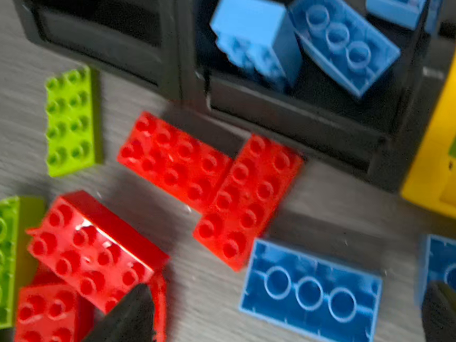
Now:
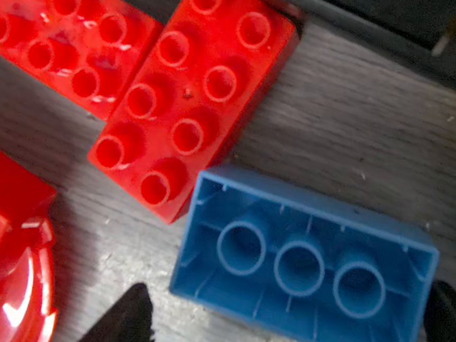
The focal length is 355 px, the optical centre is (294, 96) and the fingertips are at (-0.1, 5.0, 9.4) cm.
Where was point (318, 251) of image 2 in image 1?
[319, 283]
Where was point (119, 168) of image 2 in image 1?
[210, 238]
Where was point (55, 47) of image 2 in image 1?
[177, 174]
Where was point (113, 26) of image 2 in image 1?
[208, 162]
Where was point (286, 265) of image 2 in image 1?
[302, 292]
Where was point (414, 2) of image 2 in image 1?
[353, 149]
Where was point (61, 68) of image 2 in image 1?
[181, 185]
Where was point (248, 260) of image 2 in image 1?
[281, 290]
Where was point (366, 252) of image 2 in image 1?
[344, 282]
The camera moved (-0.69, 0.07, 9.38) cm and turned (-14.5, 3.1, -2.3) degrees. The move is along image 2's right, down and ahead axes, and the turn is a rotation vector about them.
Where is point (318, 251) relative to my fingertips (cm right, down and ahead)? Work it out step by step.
In image 1: (319, 283)
Lens distortion: small, but non-square pixels can throw off triangulation
Depth: about 9.2 cm
Right of the camera: about 0.6 cm
Down from the camera: about 3.8 cm
From the fingertips = (right, down, depth) - fingertips = (0.6, 3.8, 9.2) - (-0.1, 5.0, 9.4) = (0.7, -1.2, -0.2) cm
Between the fingers? maybe
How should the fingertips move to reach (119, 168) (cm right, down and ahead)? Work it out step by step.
In image 1: (210, 238)
Lens distortion: small
With the camera's turn undone = (210, 238) rotated by (14.5, -3.1, 2.3) degrees = (192, 139)
Parallax in x = 192 - 119 = 73 px
Pixels from centre = 192 - 294 = -102 px
Depth = (focal length * move right - pixels from centre * move ahead) / parallax = (355 * (-0.69) - (-102) * 9.38) / 73 = (-244.95 - (-956.76)) / 73 = 711.81 / 73 = 9.8 cm
Right of the camera: about -4.8 cm
Down from the camera: about 1.8 cm
From the fingertips = (right, down, depth) - fingertips = (-4.8, 1.8, 9.8) - (-0.1, 5.0, 9.4) = (-4.7, -3.2, 0.4) cm
Between the fingers? no
